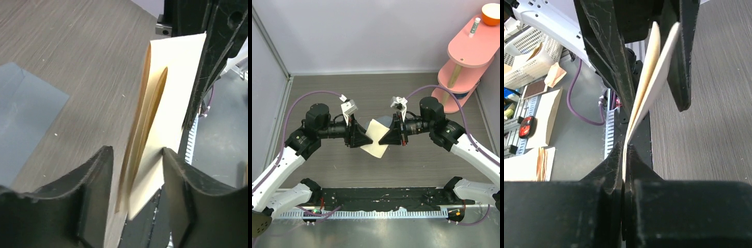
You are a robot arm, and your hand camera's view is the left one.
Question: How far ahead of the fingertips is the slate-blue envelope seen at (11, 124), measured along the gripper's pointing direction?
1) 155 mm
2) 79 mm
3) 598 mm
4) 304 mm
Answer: 1)

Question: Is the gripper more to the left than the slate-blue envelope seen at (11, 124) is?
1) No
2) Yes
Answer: 1)

